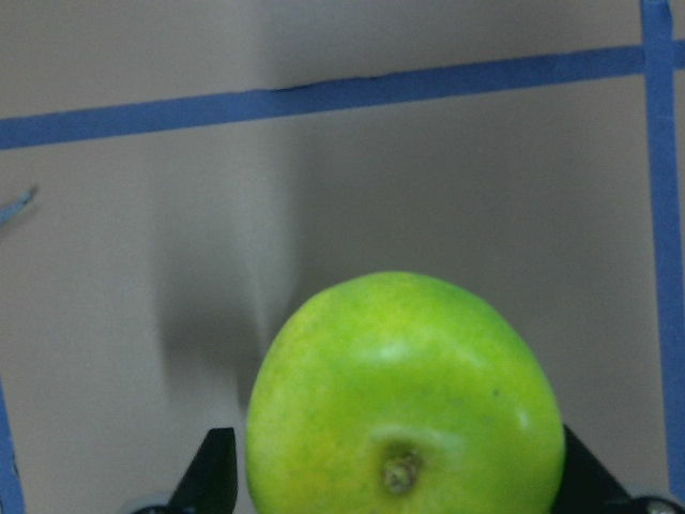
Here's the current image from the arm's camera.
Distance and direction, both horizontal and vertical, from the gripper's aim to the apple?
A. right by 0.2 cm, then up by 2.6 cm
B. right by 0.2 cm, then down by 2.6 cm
A
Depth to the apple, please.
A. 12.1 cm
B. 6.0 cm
A
